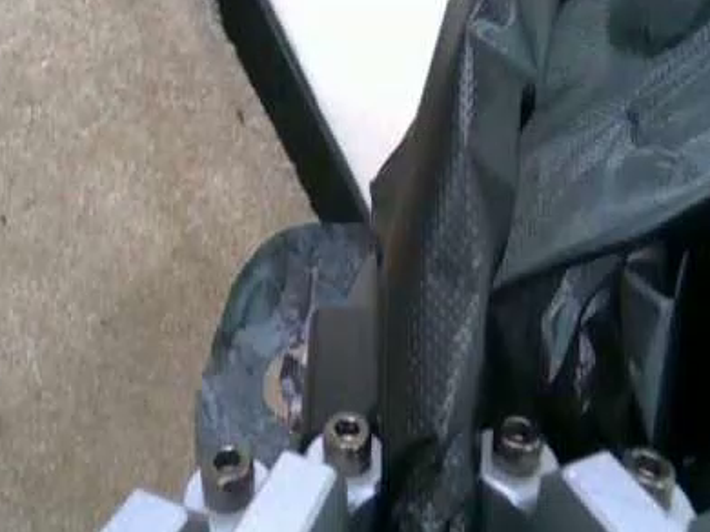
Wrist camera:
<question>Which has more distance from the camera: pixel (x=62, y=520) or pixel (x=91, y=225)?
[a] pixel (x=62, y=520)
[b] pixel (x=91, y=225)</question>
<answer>[b] pixel (x=91, y=225)</answer>
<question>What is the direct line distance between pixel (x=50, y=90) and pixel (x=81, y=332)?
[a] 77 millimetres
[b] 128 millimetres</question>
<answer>[b] 128 millimetres</answer>
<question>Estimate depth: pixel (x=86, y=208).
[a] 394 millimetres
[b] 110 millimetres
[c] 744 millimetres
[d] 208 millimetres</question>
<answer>[a] 394 millimetres</answer>
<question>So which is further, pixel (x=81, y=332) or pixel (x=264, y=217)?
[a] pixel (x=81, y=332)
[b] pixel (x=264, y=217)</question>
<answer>[b] pixel (x=264, y=217)</answer>
